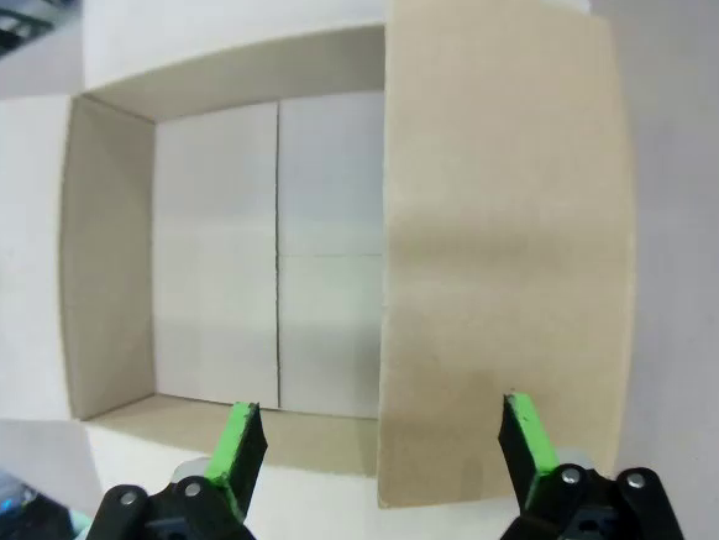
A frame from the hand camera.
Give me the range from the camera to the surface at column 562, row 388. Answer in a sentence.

The estimated depth of the surface at column 562, row 388 from the camera is 17.9 centimeters.

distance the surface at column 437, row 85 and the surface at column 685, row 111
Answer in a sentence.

The surface at column 437, row 85 and the surface at column 685, row 111 sit about 23.5 centimeters from each other.

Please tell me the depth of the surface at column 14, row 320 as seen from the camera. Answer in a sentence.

From the lens, the surface at column 14, row 320 is about 25.7 centimeters away.

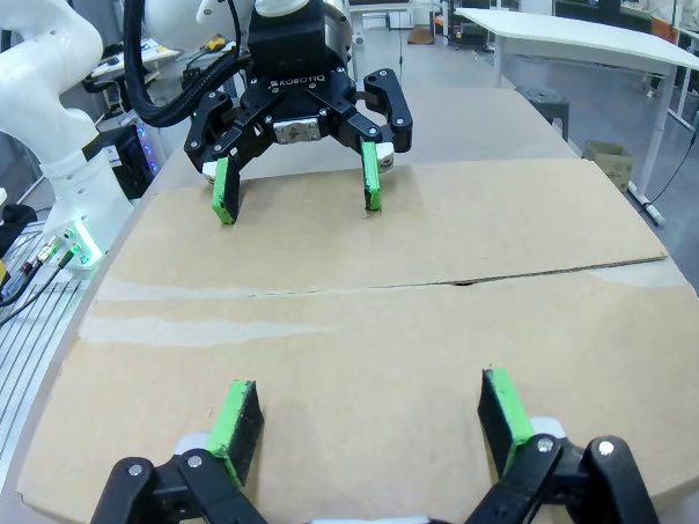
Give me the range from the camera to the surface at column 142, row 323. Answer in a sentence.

The estimated depth of the surface at column 142, row 323 from the camera is 18.8 centimeters.

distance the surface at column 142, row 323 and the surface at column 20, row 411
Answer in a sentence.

The surface at column 142, row 323 and the surface at column 20, row 411 sit about 43.9 centimeters from each other.

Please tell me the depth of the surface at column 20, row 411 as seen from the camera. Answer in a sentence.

From the lens, the surface at column 20, row 411 is about 41.0 centimeters away.

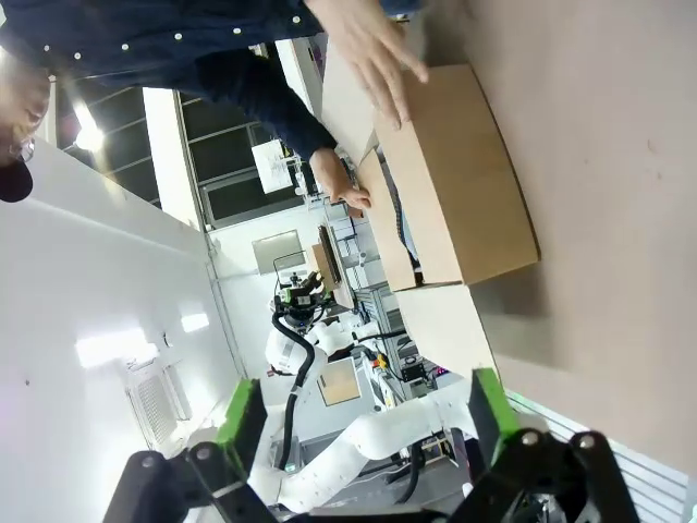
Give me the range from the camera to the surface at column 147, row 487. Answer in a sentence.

The estimated depth of the surface at column 147, row 487 from the camera is 8.2 centimeters.

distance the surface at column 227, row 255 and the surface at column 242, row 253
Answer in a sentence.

The surface at column 227, row 255 and the surface at column 242, row 253 sit about 22.8 centimeters from each other.

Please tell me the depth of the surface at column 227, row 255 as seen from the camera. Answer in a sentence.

From the lens, the surface at column 227, row 255 is about 554.4 centimeters away.

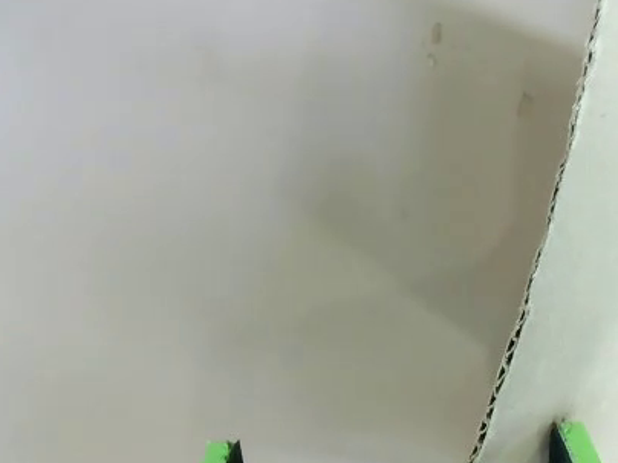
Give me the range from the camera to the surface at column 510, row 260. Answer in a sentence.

The estimated depth of the surface at column 510, row 260 from the camera is 28.0 centimeters.

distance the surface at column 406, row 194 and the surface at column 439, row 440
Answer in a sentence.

The surface at column 406, row 194 and the surface at column 439, row 440 sit about 14.4 centimeters from each other.

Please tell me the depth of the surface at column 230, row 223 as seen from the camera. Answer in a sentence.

From the lens, the surface at column 230, row 223 is about 28.0 centimeters away.

